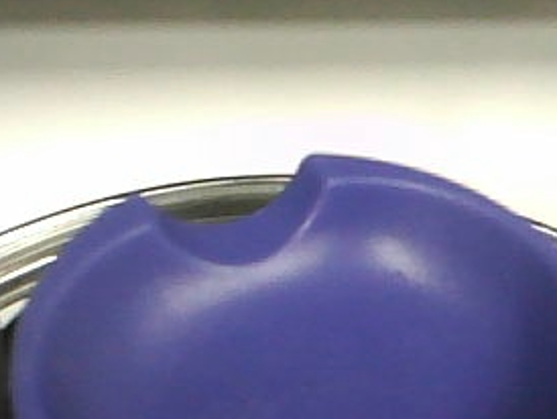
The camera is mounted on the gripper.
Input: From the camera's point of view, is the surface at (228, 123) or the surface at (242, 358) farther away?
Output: The surface at (228, 123).
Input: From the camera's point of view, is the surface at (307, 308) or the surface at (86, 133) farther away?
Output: The surface at (86, 133).
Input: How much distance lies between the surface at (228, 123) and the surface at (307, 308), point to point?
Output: 34.6 cm.
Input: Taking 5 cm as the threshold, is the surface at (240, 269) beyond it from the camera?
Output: Yes.
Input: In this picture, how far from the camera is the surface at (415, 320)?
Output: 10.4 cm.
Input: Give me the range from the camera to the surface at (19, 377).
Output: 9.1 cm.
